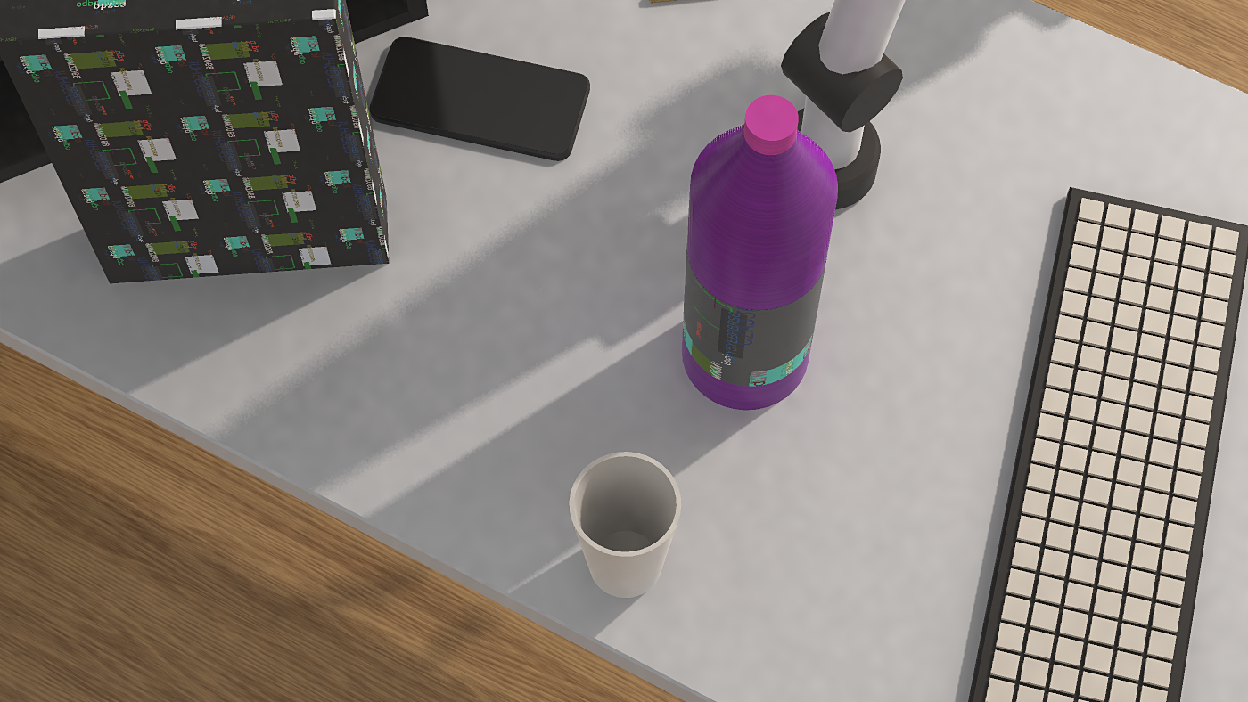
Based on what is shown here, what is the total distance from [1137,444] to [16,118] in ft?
2.698

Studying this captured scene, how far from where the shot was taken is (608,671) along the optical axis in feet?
6.755

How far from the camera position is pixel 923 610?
56.11 inches

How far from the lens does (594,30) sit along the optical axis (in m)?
1.617

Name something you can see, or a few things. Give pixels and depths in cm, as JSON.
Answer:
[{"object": "bottle", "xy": [756, 257], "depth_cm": 128.3}, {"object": "phone", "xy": [480, 98], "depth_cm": 158.2}]

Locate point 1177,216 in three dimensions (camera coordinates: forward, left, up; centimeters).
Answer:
(153.3, -39.0, 9.4)

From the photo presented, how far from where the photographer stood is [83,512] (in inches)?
83.79

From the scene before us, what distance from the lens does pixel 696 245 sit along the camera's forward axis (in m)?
1.320

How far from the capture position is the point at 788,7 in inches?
63.97

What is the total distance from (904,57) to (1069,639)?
0.459 m

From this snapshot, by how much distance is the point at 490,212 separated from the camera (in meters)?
1.552

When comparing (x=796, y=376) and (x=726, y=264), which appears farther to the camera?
(x=796, y=376)

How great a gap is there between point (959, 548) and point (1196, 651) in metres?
0.165

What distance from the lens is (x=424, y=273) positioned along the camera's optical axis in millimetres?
1531

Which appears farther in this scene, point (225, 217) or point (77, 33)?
point (225, 217)

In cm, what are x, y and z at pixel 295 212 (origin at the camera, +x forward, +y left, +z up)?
(145.7, 22.0, 9.3)

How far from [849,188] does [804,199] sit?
26.8 cm

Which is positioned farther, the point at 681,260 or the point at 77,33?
the point at 681,260
